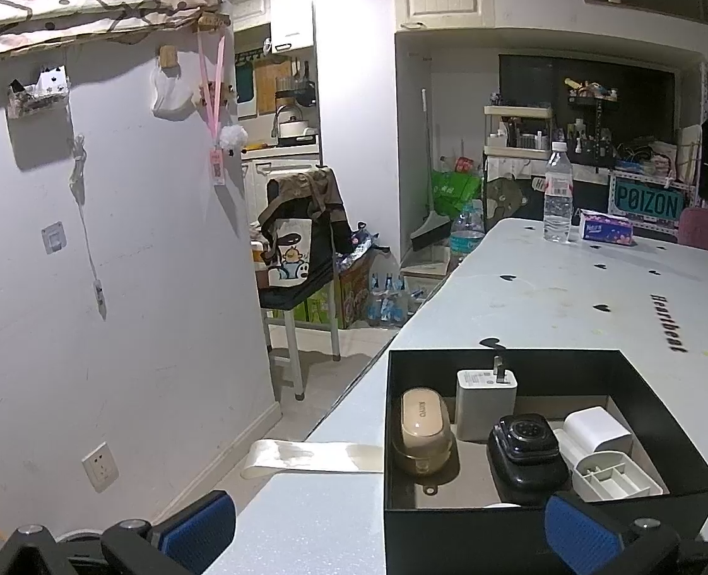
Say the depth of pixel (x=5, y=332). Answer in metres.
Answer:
0.742 m, roughly.
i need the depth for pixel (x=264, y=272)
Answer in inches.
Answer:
Close to 62.1 in.
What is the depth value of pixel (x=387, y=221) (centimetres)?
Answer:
237.1 cm or so.
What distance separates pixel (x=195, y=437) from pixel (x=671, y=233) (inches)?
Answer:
My estimate is 80.5 in.
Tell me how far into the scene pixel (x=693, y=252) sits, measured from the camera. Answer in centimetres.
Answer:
It's 93.7 cm away.
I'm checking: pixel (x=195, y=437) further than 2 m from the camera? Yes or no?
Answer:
no
